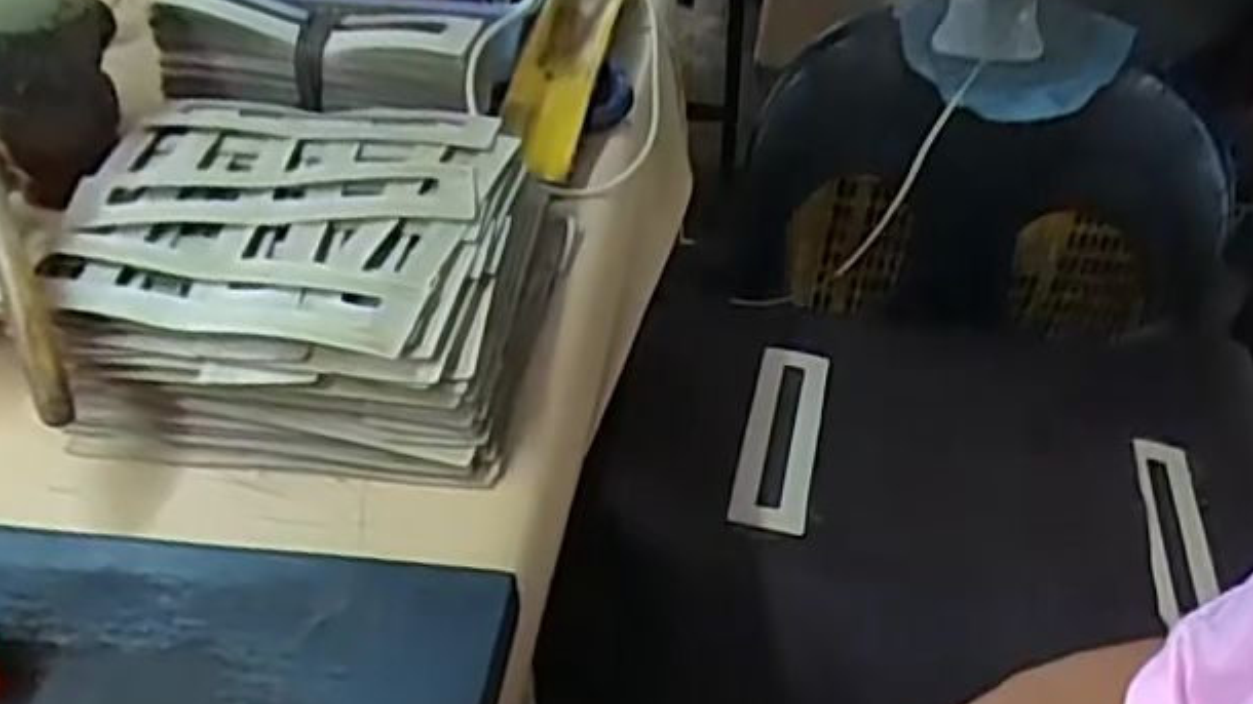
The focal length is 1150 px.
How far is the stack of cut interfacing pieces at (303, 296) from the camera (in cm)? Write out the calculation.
Edges: (37, 269), (558, 265)
Actual size ≈ 22.2 cm
Size in pixels = √((558 - 37)² + (269 - 265)²) = 521 px
Distance = focal length × actual size / size in pixels = 1150 × 22.2 / 521 = 49.0 cm
